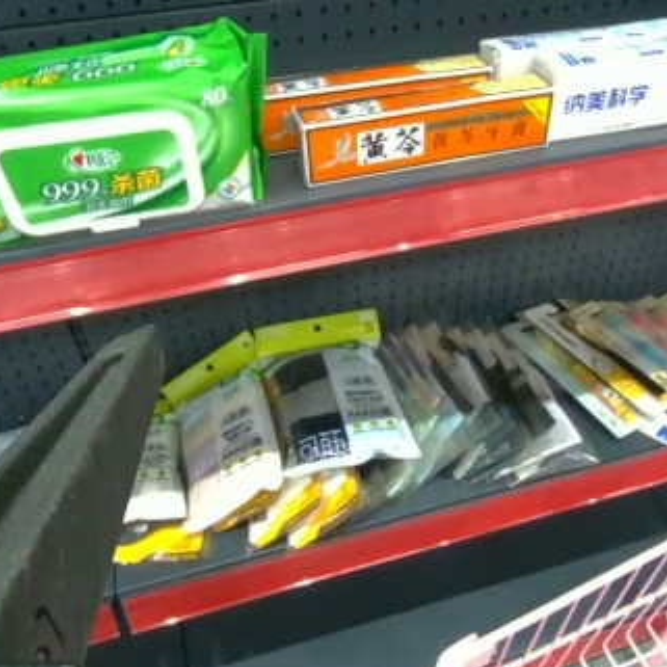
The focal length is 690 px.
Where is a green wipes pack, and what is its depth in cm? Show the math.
Position in the image: (90, 136)
Edges: (58, 50), (87, 230)
Apparent span = √((87 − 58)² + (230 − 50)²) = 182 px
Physical span ≈ 10.2 cm
Depth = focal length × physical span ÷ apparent span = 690 × 10.2 ÷ 182 = 38.7 cm
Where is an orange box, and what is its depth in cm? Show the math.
Position in the image: (372, 136)
Edges: (305, 147), (549, 109)
Apparent span = √((549 − 305)² + (147 − 109)²) = 247 px
Physical span ≈ 17.6 cm
Depth = focal length × physical span ÷ apparent span = 690 × 17.6 ÷ 247 = 49.2 cm
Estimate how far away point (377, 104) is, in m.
0.462
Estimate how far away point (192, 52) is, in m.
0.394
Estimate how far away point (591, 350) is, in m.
0.884
